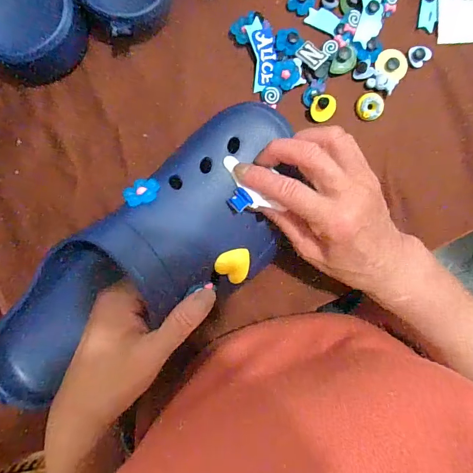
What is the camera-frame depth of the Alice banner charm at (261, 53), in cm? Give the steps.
Opposite edges: (257, 15), (265, 88)
True size across the view: about 6.5 cm
Apparent size = sqrt((265 - 257)^2 + (88 - 15)^2) = 73 px
Focal length: about 380 px
Distance = focal length * true size / apparent size = 380 * 6.5 / 73 = 33.8 cm
